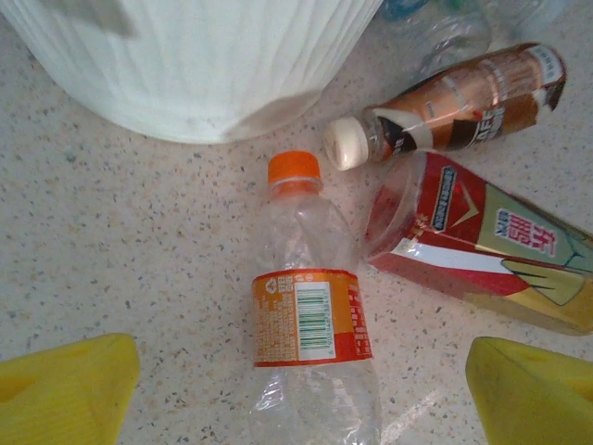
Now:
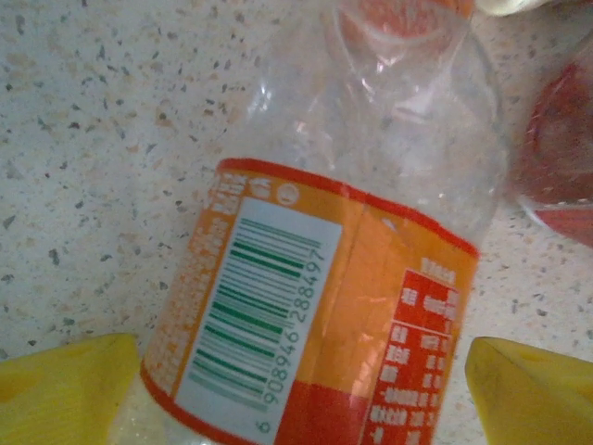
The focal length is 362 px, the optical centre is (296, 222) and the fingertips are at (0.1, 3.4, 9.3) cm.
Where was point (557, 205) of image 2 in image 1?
[375, 256]
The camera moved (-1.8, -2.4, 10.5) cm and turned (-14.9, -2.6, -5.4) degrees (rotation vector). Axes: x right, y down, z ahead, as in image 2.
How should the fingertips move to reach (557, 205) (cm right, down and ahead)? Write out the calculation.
Match in image 1: (375, 256)
Lens distortion: small
With the camera's turn undone = (375, 256) rotated by (14.9, 2.6, 5.4) degrees = (394, 169)
Disparity in x = 394 − 557 = -163 px
Pixels from centre = 394 − 296 = 98 px
Depth = (focal length × move right − pixels from centre × move ahead) ÷ disparity = (362 × (-1.8) − 98 × 10.5) ÷ (-163) = (-651.6 − 1029) ÷ (-163) = -1680.6 ÷ (-163) = 10.3 cm
Right of the camera = (x − centre x) × depth ÷ focal length = (557 − 296) × 10.3 ÷ 362 = 7.4 cm
Down from the camera = (y − centre y) × depth ÷ focal length = (205 − 222) × 10.3 ÷ 362 = -0.5 cm
From the fingertips = (right, down, depth) − fingertips = (7.4, -0.5, 10.3) − (0.1, 3.4, 9.3) = (7.3, -3.9, 1.0) cm
If I closed now, would that point be between the fingertips? no
